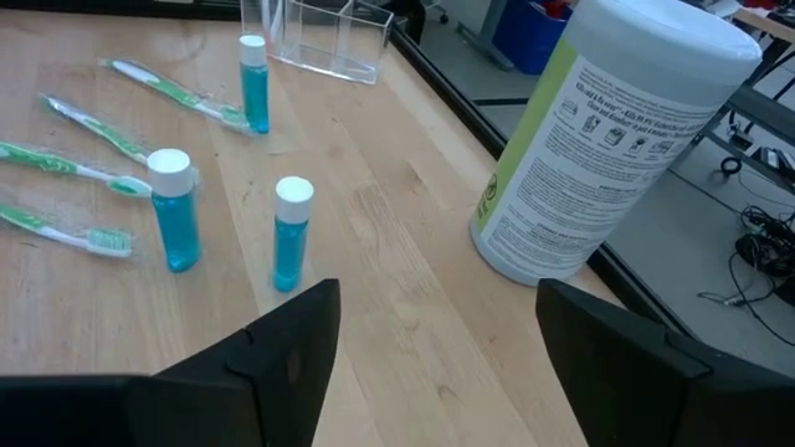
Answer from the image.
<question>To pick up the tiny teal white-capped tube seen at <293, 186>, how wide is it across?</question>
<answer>0.8 inches</answer>
